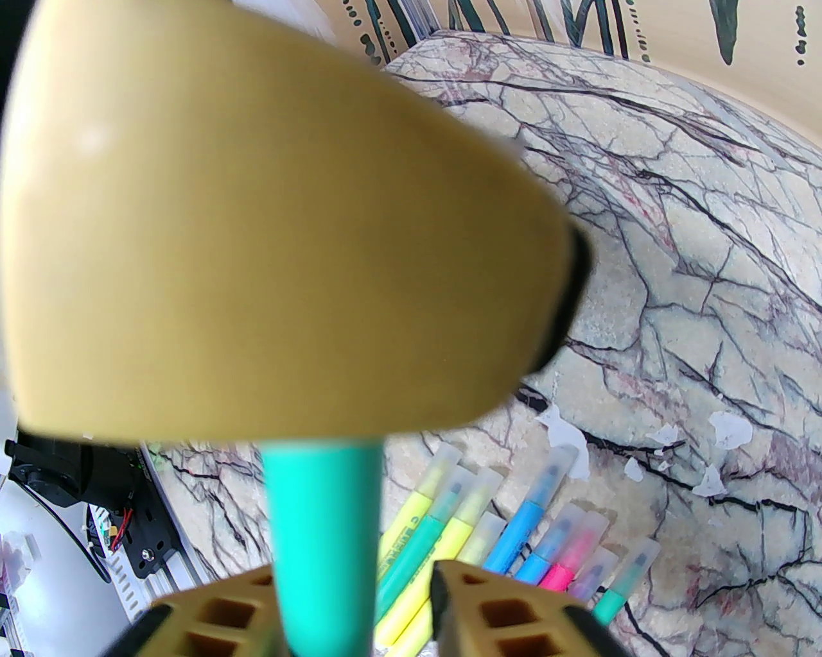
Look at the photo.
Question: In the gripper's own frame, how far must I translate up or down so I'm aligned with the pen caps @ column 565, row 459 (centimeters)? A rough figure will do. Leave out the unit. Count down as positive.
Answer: 9

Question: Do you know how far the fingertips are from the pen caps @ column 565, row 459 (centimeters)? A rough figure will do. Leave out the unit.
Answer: 18

